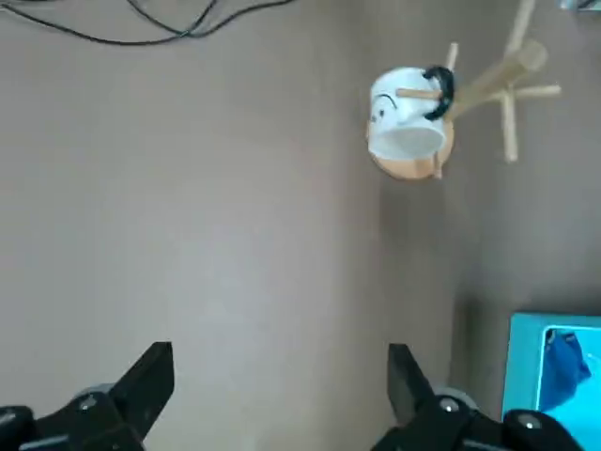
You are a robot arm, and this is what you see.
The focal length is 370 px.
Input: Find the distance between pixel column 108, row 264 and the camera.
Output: 64.4 cm.
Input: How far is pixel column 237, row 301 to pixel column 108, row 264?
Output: 23.7 cm.
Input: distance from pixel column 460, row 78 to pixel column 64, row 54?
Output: 68.9 cm.
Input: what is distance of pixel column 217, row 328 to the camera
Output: 65.5 cm.
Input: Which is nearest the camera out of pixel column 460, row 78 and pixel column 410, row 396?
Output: Pixel column 410, row 396.
